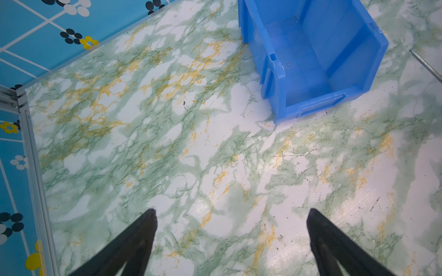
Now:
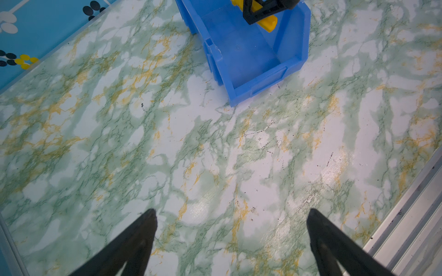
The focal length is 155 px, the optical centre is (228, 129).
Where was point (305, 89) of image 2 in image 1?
[355, 120]
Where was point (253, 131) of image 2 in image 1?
[291, 154]
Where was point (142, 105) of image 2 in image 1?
[184, 103]
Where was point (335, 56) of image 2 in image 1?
[395, 92]
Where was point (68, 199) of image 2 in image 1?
[101, 178]
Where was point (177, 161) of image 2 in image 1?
[209, 166]
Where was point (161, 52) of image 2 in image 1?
[211, 56]
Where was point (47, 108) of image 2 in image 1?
[98, 88]
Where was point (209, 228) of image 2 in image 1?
[230, 245]
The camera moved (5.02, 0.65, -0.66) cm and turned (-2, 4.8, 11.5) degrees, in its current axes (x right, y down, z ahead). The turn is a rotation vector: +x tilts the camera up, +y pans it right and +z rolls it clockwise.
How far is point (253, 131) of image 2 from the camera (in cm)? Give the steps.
Same point in image 1: (291, 154)
Lens distortion: small
With the camera's turn undone = (291, 154) rotated by (2, -4.8, -11.5) degrees = (279, 137)
Disparity in x = 279 − 253 = 26 px
Pixels from centre = 279 − 228 = 51 px
Depth = (focal length × move right − pixels from centre × move ahead) / disparity = (155 × 5.02 − 51 × (-0.66)) / 26 = (778.1 − (-33.66)) / 26 = 811.76 / 26 = 31.2 cm
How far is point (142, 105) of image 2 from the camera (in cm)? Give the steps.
Same point in image 1: (184, 103)
Lens distortion: small
With the camera's turn undone = (184, 103) rotated by (2, -4.8, -11.5) degrees = (164, 108)
Disparity in x = 164 − 142 = 22 px
Pixels from centre = 164 − 228 = -64 px
Depth = (focal length × move right − pixels from centre × move ahead) / disparity = (155 × 5.02 − (-64) × (-0.66)) / 22 = (778.1 − 42.24) / 22 = 735.86 / 22 = 33.4 cm
